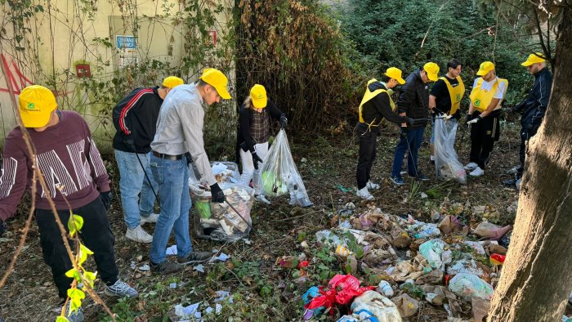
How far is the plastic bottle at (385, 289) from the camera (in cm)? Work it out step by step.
Edges: (378, 283), (393, 294)
Real span ≈ 14.3 cm
Span in the image = √((393 - 378)² + (294 - 283)²) = 19 px
Focal length ≈ 430 px
Depth = focal length · real span / span in the image = 430 · 14.3 / 19 = 323.6 cm
